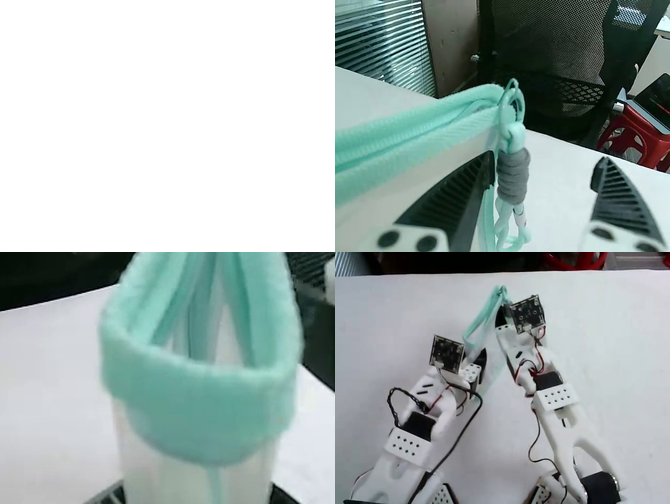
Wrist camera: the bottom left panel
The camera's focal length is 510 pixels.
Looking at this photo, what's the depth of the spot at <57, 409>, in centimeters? about 32.5 centimeters
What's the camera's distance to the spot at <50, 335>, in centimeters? about 37.3 centimeters
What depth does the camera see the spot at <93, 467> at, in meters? about 0.293 meters
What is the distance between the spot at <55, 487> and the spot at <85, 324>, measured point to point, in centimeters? about 13.5 centimeters
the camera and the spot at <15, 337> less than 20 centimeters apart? no
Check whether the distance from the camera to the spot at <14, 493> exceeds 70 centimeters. no
